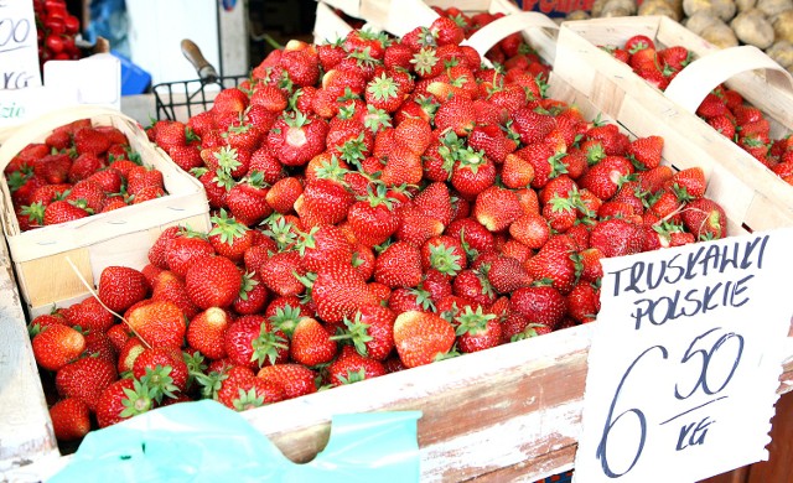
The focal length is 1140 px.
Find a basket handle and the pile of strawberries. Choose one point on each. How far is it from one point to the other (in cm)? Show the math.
Basket handle: at (507, 29), depth ≈ 90.4 cm
Pile of strawberries: at (368, 230), depth ≈ 68.0 cm
Difference across the image ≈ 19.3 cm
Depth difference = 90.4 - 68.0 = 22.4 cm
Total distance = √(difference across the image² + depth difference²) = √(19.3² + 22.4²) = 29.6 cm
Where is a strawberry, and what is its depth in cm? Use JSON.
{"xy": [254, 342], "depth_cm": 62.7}
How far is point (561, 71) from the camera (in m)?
0.928
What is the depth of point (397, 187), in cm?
70.8
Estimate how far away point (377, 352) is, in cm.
63.5
